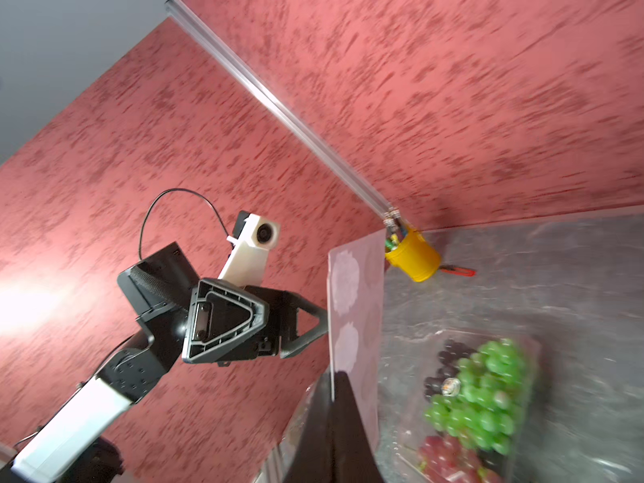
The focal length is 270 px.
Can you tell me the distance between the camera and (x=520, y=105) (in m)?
0.39

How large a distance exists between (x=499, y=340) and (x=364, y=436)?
36.4 centimetres

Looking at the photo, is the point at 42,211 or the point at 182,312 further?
the point at 42,211

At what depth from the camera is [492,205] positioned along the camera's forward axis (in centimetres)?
59.8

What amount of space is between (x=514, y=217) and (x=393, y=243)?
26.8 cm

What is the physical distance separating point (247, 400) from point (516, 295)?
0.71 meters

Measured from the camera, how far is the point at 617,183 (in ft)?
1.29

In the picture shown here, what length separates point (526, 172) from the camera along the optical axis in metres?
0.48

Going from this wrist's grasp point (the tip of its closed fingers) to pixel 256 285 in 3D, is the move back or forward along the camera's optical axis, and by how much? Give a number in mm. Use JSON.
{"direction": "forward", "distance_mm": 212}

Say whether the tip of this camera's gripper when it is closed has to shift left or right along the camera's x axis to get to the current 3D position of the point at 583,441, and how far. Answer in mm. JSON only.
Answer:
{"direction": "right", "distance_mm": 279}

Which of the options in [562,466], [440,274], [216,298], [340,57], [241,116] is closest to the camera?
[216,298]

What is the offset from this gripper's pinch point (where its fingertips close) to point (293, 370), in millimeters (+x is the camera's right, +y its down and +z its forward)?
(-86, 310, 721)

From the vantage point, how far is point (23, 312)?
64.8 centimetres

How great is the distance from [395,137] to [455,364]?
1.488ft

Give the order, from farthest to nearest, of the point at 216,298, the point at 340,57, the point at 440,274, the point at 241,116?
1. the point at 241,116
2. the point at 440,274
3. the point at 340,57
4. the point at 216,298

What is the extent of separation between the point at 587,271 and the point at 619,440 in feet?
0.68

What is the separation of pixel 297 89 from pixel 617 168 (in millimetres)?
654

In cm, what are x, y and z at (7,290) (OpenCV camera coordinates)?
(-72.1, 10.5, 64.1)

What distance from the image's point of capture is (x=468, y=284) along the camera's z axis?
0.56 meters

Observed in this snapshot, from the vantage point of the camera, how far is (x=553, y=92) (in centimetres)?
35.1

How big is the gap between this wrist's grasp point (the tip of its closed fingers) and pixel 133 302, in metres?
0.30

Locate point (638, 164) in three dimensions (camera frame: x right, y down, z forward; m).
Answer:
(0.433, -0.098, 0.358)

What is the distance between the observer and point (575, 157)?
1.311ft

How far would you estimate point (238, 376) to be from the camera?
773mm

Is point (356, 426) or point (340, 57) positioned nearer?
point (356, 426)

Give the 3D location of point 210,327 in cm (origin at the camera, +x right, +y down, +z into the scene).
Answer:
(-9.3, 6.7, 23.1)

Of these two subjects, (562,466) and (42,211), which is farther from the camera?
(42,211)
